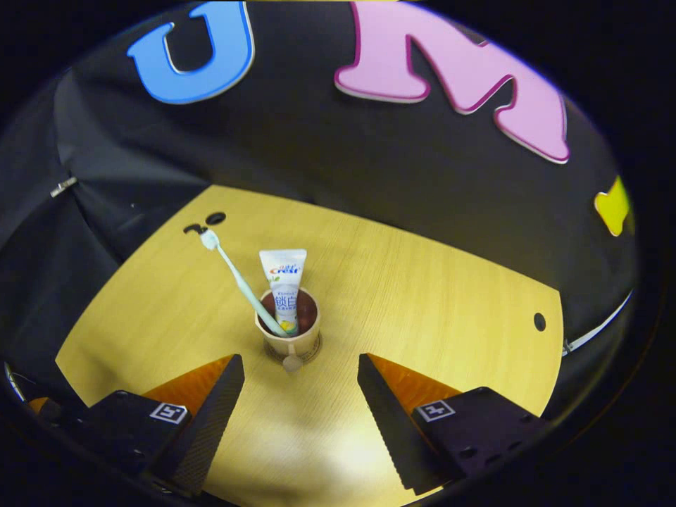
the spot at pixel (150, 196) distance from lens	51.6cm
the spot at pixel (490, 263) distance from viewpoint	48.3cm
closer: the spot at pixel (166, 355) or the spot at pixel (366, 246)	The spot at pixel (166, 355)
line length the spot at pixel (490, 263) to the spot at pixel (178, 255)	74.9cm
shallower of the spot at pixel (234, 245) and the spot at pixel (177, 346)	The spot at pixel (177, 346)
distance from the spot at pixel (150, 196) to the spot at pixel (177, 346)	56.3cm
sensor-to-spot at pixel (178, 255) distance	41.5cm
